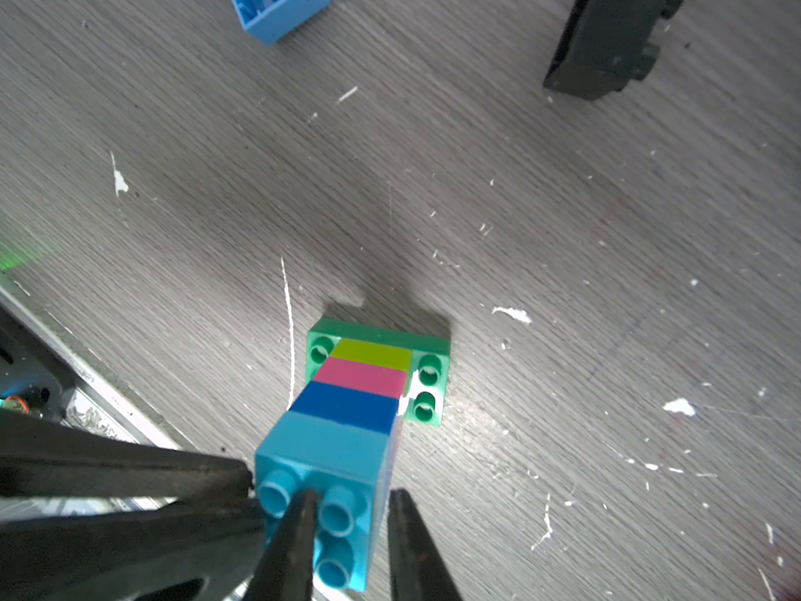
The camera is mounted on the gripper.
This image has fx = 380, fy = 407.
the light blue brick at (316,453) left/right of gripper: Left.
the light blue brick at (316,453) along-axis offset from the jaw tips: 0.3 inches.
